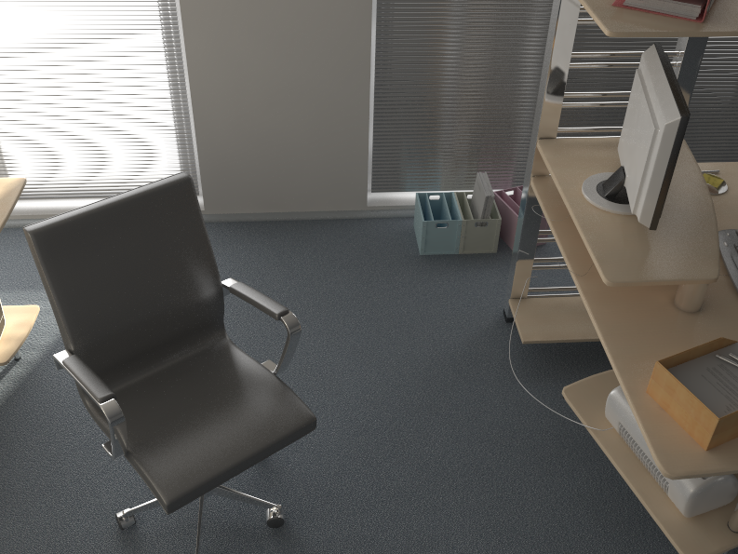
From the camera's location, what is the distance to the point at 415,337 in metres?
3.45

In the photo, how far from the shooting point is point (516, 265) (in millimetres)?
3340

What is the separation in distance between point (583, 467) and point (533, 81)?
185cm

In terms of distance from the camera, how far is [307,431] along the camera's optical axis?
7.80 feet

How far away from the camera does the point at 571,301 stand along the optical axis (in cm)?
344

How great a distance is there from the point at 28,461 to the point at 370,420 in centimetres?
121

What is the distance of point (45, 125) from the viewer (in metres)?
3.80

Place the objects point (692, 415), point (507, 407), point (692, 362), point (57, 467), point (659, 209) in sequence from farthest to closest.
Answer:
point (507, 407)
point (57, 467)
point (659, 209)
point (692, 362)
point (692, 415)

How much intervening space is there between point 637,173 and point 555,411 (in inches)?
41.6

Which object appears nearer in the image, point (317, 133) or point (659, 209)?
point (659, 209)

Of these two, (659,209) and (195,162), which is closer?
(659,209)

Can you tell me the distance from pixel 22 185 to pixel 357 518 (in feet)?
5.40

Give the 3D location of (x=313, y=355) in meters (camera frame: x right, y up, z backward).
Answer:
(-0.23, -0.32, -3.35)

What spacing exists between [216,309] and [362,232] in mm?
1545

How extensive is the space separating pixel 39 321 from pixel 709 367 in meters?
2.62

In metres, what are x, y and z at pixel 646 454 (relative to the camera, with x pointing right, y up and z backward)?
(0.85, -0.55, -2.52)

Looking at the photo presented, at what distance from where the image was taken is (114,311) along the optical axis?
7.74ft

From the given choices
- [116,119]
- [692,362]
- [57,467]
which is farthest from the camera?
[116,119]

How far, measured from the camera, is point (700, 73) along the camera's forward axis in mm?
3900

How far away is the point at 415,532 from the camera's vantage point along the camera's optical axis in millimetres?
2699

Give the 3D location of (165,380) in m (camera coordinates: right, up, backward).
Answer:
(-0.62, -0.32, -2.53)

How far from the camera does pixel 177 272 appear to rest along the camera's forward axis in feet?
8.04

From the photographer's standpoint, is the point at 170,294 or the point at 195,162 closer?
the point at 170,294
